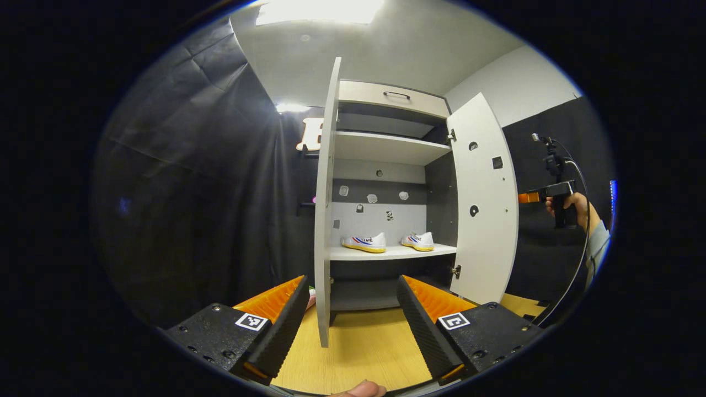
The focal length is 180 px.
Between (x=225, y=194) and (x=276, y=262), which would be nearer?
(x=225, y=194)

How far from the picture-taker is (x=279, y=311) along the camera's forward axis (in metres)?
0.09

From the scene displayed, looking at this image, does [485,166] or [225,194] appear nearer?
[485,166]

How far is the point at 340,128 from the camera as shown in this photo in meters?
0.84

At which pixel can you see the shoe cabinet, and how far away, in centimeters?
[385, 149], 70.5 centimeters

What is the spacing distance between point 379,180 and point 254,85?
3.184 feet

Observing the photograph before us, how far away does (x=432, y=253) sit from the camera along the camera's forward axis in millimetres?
536

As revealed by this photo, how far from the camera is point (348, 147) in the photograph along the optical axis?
70.1 centimetres

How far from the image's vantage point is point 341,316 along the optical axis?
0.55 m

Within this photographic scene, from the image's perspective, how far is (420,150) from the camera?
686 mm

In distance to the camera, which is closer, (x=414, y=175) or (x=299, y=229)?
(x=414, y=175)

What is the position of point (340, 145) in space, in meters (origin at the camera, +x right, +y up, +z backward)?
(-0.050, 0.253, -0.681)

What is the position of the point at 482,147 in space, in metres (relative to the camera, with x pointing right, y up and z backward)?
(0.433, 0.200, -0.444)

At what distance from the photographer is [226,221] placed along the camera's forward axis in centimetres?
62.9

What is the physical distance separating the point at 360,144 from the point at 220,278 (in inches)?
34.39

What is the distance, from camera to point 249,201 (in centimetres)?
88.1

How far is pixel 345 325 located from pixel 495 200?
686 millimetres

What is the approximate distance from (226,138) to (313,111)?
81.8cm

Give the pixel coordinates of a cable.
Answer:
(579, 264)
